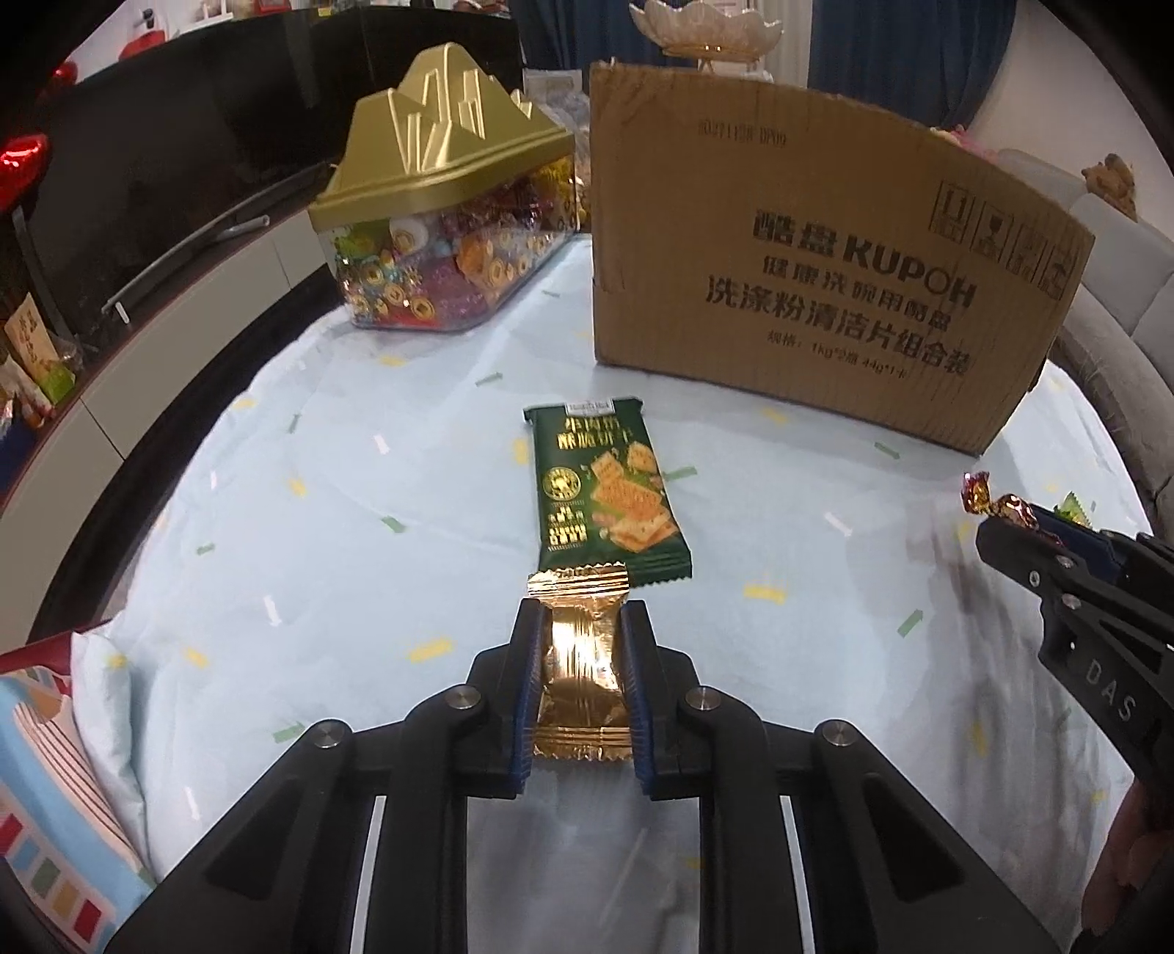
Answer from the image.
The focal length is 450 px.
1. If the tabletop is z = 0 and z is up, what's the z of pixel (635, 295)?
45 mm.
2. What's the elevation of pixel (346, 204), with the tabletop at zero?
94 mm.
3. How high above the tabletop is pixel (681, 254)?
68 mm.
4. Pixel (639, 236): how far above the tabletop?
75 mm.
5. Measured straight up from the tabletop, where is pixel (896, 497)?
0 mm.
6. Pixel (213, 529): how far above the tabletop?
0 mm.
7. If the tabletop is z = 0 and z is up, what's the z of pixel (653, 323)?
31 mm.
